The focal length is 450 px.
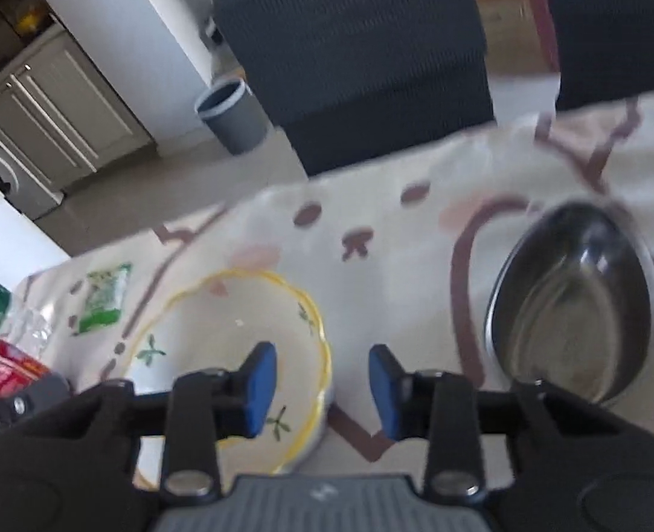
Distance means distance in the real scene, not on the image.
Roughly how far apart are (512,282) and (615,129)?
0.589ft

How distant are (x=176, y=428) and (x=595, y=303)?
0.232 metres

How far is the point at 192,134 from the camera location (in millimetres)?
2084

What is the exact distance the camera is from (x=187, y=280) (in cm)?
37.5

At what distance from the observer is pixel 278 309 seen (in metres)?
0.276

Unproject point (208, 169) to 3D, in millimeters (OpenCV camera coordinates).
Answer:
(-533, -430, 1938)

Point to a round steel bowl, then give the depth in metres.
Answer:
(576, 304), 0.226 metres

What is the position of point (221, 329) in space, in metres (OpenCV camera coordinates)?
(-0.072, 0.043, 0.300)

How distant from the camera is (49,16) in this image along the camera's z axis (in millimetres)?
1556

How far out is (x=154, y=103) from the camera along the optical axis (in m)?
1.942

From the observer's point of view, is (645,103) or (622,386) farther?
(645,103)

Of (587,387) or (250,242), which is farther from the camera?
(250,242)

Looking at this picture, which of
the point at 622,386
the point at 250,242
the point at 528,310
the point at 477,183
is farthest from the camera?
the point at 250,242

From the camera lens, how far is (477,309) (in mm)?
255

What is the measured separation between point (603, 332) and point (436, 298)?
10.5cm

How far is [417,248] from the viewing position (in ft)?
0.981

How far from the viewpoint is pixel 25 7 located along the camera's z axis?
1519 mm

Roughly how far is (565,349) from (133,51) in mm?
2049
